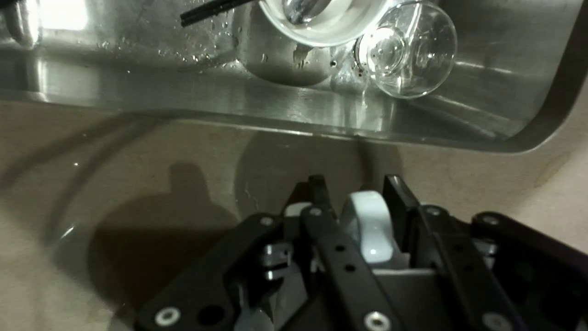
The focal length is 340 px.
For point x=496, y=284 versus point x=519, y=134, the deeper object is point x=519, y=134.
Point x=271, y=34 appears at a camera distance of 0.329 metres.
Point x=103, y=271 lies at roughly 0.187 metres from the camera.
Point x=103, y=271 lies at a distance from point x=519, y=134 of about 0.256 metres.
From the viewpoint of this photo, point x=291, y=124 is 0.183 metres away.
The nearer to the camera, of point x=115, y=155 and point x=132, y=25, is point x=115, y=155.
Going straight from point x=271, y=34 to point x=291, y=124 covers 0.182 metres.
